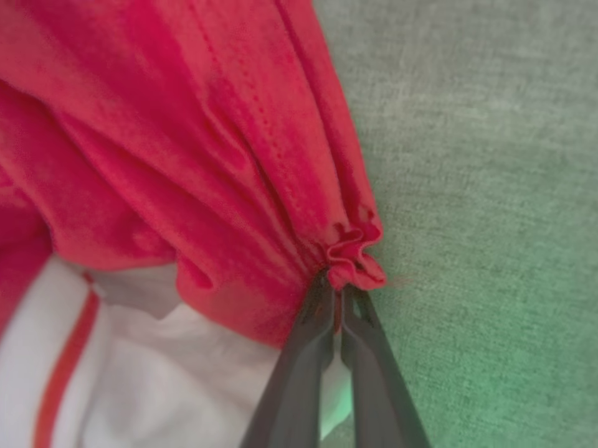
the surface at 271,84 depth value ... 7.7 cm.
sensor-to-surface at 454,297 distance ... 7.7 cm.
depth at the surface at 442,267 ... 7.5 cm.
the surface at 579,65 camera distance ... 5.5 cm.
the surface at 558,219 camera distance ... 6.4 cm.
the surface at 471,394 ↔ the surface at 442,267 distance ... 4.1 cm.
